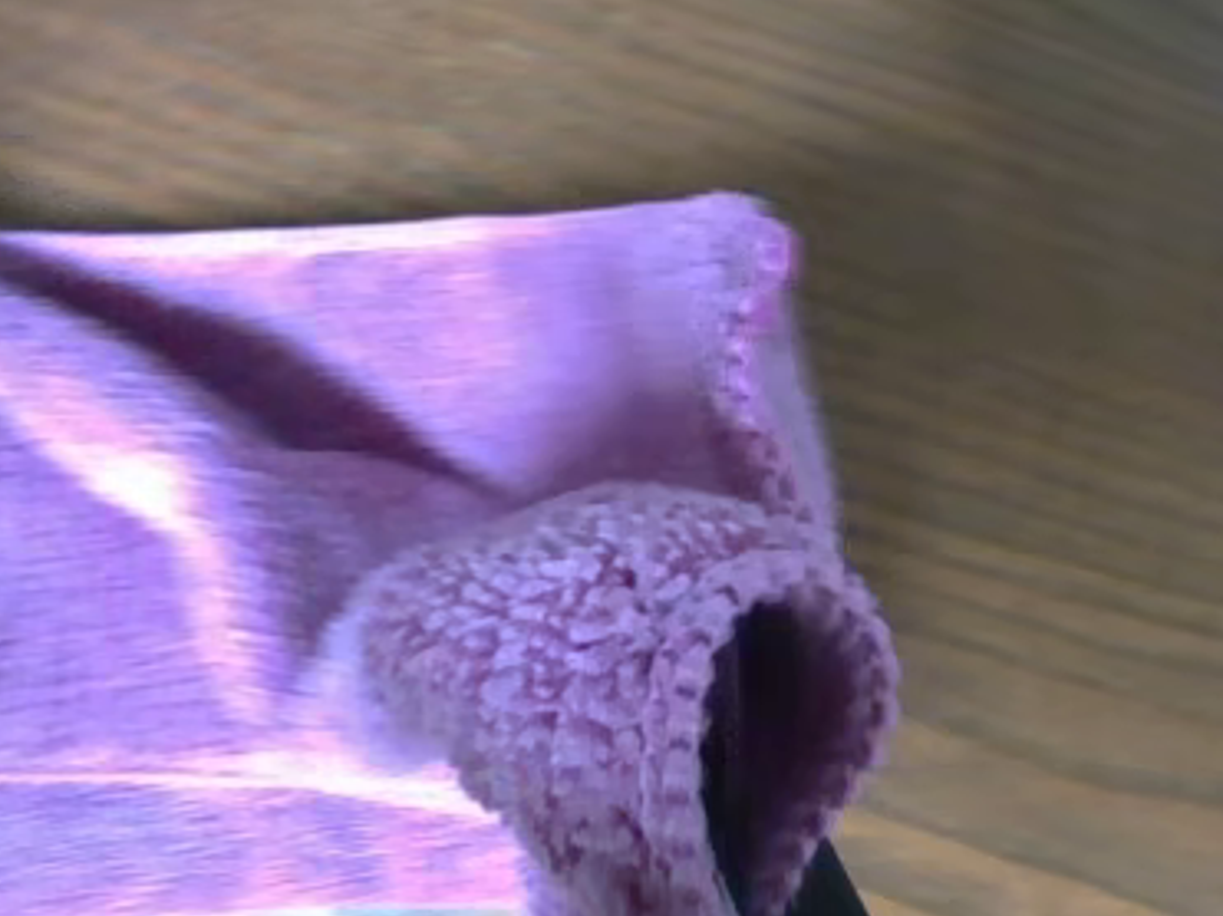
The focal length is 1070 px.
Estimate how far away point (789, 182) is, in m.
0.196
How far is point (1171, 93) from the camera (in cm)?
21.0
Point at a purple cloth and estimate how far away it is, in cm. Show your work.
Pixel: (235, 545)
Edges: (290, 232), (290, 904)
Apparent size = 904 − 232 = 672 px
Real size ≈ 11.1 cm
Distance = focal length × real size ÷ apparent size = 1070 × 11.1 ÷ 672 = 17.7 cm
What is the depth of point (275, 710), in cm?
16.7
